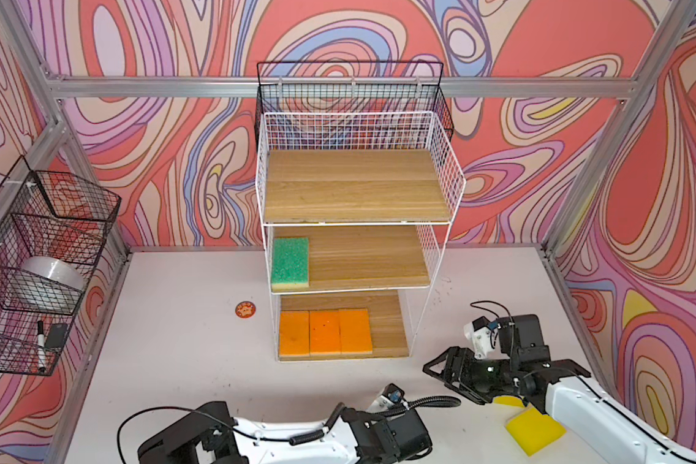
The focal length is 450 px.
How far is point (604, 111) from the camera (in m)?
0.995
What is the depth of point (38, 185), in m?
0.844
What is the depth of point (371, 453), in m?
0.578
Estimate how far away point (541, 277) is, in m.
1.192
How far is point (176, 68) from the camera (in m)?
0.917
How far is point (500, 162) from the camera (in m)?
1.082
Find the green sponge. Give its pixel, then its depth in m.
(290, 258), 0.846 m
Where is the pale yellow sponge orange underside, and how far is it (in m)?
(355, 336), 1.024 m
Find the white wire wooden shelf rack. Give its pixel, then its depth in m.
(373, 197), 0.740 m
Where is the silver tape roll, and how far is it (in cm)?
(52, 277), 71.5 cm
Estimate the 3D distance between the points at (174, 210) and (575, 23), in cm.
97.8
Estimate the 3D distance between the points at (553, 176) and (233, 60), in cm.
81.4
